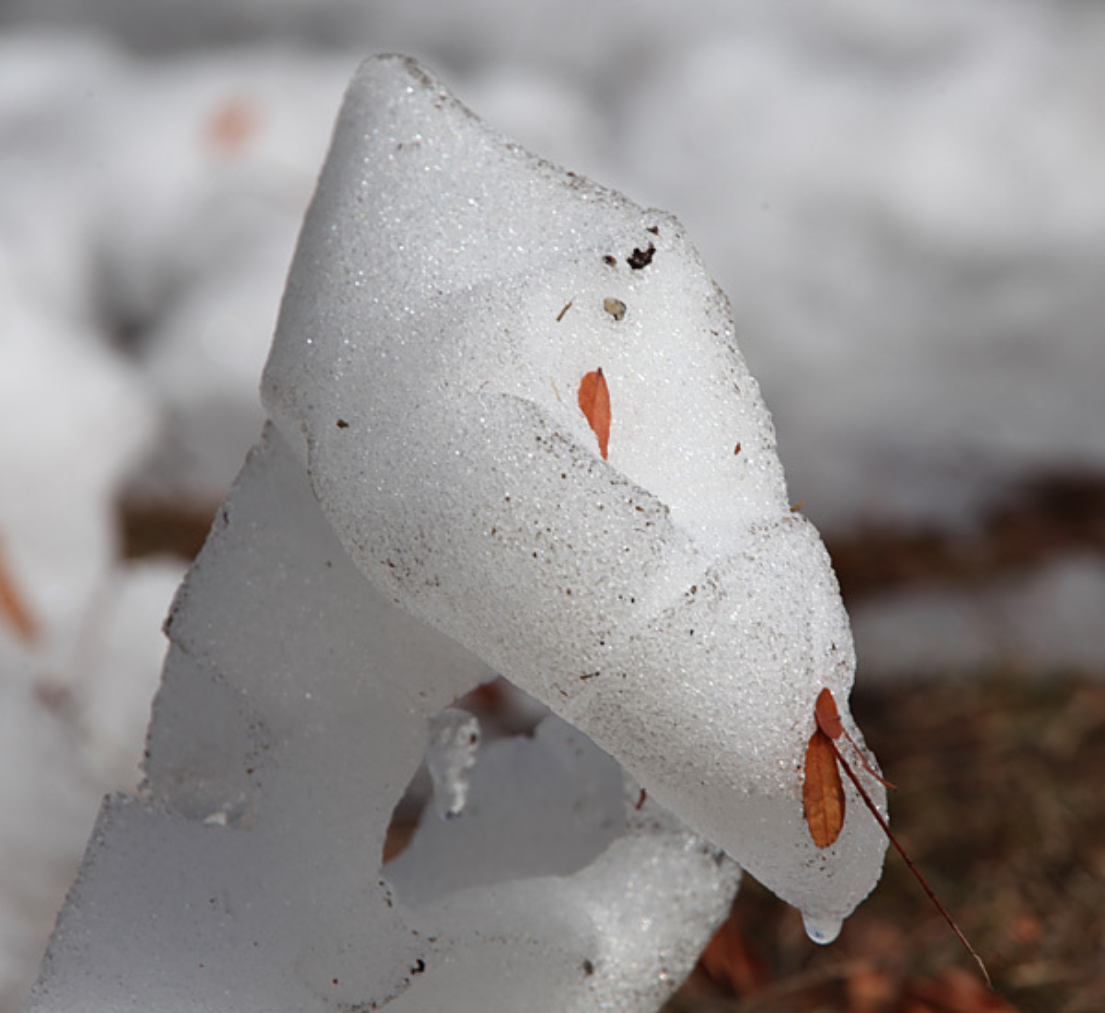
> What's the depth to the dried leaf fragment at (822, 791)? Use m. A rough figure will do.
0.28 m.
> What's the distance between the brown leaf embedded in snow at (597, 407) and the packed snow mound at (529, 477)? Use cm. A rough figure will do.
2 cm.
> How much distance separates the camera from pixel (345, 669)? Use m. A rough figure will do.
0.32 m.
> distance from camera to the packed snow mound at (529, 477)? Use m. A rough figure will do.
0.28 m.
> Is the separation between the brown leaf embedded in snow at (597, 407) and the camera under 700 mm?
Yes.
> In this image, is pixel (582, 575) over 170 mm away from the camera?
Yes.
